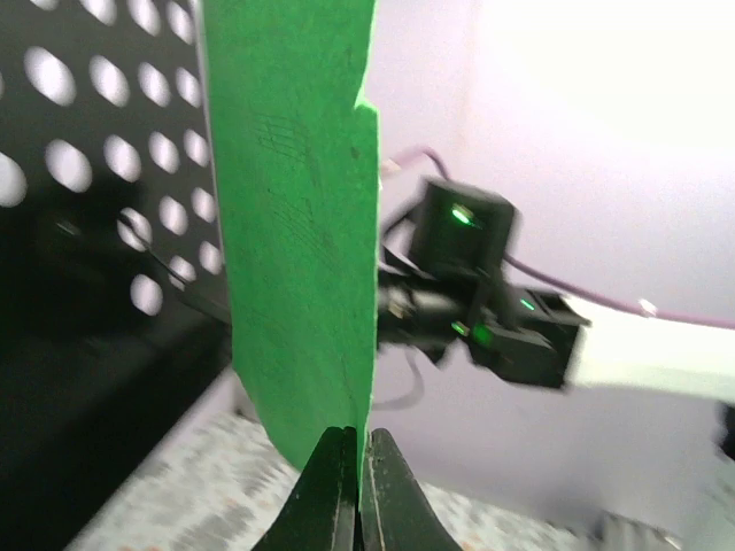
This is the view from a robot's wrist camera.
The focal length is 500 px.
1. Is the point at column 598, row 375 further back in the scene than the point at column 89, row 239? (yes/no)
Yes.
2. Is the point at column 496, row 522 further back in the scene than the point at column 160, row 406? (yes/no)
Yes.
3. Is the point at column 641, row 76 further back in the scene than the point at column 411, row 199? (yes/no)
No.
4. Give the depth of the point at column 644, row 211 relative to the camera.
686 mm.
